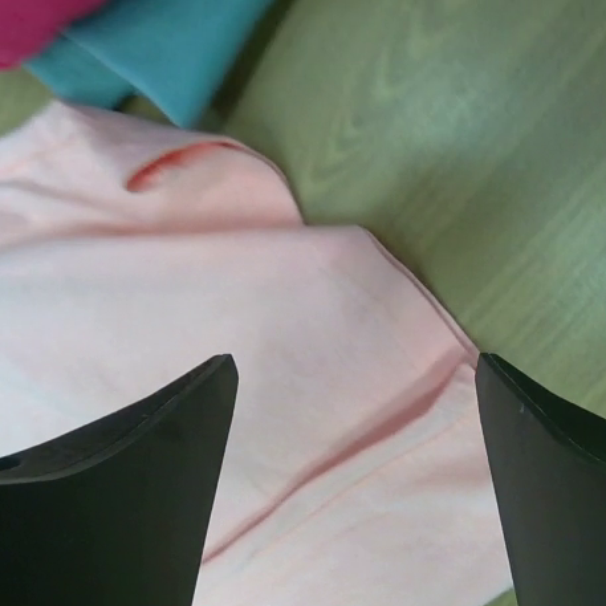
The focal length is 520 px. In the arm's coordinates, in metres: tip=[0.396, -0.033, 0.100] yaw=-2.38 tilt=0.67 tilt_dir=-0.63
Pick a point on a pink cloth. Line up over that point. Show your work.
Pink cloth: pixel (125, 249)
Going straight down, the gripper lands at: (388, 301)
Offset right in the picture ≈ -0.124 m
Offset up in the picture ≈ 0.023 m
Picture right, in the arm's axes = (cos(yaw), sin(yaw)) = (cos(-2.38), sin(-2.38)) = (-0.724, -0.690)
Picture up, in the arm's axes = (-sin(yaw), cos(yaw)) = (0.690, -0.724)
Move = offset right × picture right + offset up × picture up = -0.124 × (-0.724, -0.690) + 0.023 × (0.690, -0.724) = (0.106, 0.069) m
Goal = tip + move = (0.396, -0.033) + (0.106, 0.069) = (0.502, 0.036) m
Distance to move = √(0.106² + 0.069²) = 0.126 m
Lined up to begin with (within 0.02 m)? 0.126 ≥ 0.02, so no
